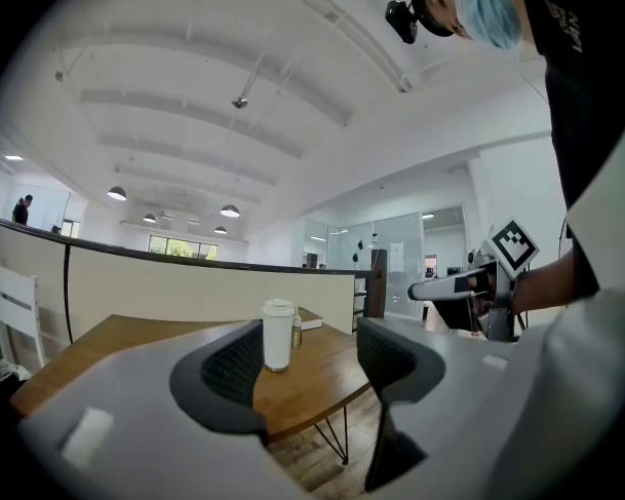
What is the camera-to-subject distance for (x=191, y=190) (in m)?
4.092

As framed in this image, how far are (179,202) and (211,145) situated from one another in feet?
10.681

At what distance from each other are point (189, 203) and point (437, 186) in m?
7.680

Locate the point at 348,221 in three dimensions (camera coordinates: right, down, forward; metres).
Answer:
(1.104, -0.888, 4.633)

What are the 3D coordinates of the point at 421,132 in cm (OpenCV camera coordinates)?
(127.8, -138.7, 132.0)

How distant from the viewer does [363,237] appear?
4258 millimetres

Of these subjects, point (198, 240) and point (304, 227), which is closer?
point (304, 227)

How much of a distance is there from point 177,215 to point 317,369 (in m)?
6.765

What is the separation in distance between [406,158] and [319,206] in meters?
1.835

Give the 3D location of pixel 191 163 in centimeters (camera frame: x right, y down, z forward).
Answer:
(-319.1, -223.6, 315.2)

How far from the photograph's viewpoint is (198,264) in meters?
0.615

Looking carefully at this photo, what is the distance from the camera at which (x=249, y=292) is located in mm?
753

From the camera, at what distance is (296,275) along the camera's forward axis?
3.055ft

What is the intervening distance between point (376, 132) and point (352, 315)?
8.093 feet

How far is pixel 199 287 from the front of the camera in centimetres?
60.9

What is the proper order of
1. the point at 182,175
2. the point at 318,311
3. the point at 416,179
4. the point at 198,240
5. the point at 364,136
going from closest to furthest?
1. the point at 318,311
2. the point at 364,136
3. the point at 416,179
4. the point at 182,175
5. the point at 198,240

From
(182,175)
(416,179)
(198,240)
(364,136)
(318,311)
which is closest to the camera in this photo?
(318,311)

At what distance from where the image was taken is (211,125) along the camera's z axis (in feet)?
7.558

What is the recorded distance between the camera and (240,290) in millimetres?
725

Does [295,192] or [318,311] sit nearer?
[318,311]

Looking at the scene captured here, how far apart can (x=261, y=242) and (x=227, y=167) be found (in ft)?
8.458

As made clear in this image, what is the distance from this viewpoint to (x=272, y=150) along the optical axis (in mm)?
3212

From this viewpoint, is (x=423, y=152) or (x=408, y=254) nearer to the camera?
(x=423, y=152)
